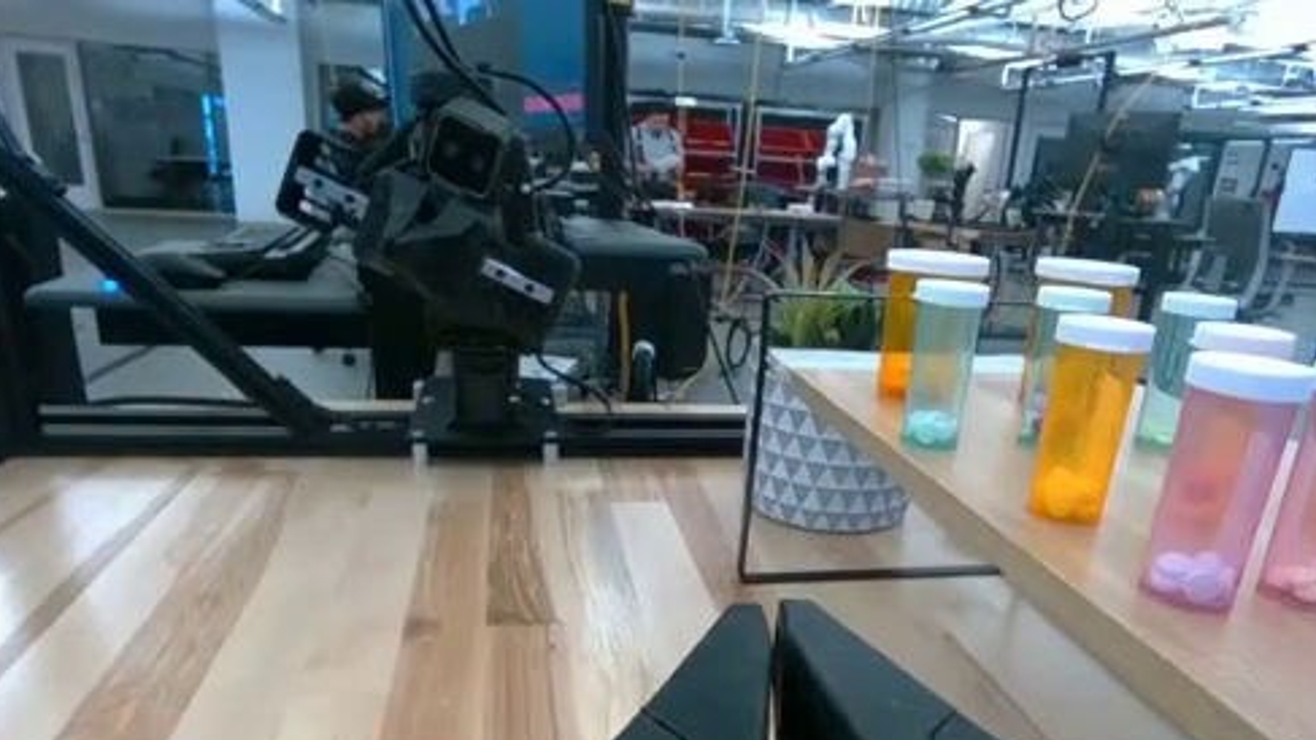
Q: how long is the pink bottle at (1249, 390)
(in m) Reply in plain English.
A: Around 0.063 meters, longest side.
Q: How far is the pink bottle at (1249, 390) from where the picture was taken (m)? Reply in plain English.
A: Its depth is about 0.199 meters.
